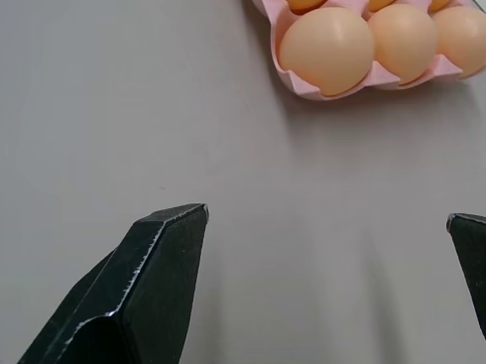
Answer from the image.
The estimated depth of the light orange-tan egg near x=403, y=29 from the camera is 18.7cm.
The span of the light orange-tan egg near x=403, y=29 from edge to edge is 3.8cm.
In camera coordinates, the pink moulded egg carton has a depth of 17.8cm.
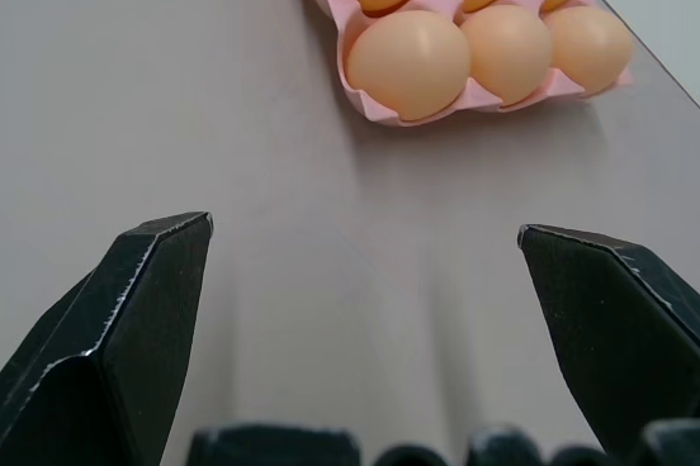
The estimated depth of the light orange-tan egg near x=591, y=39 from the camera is 20.5cm.
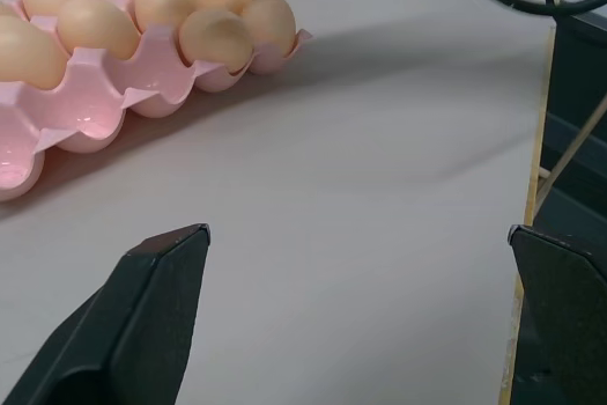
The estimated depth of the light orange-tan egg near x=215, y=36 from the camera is 25.9cm.
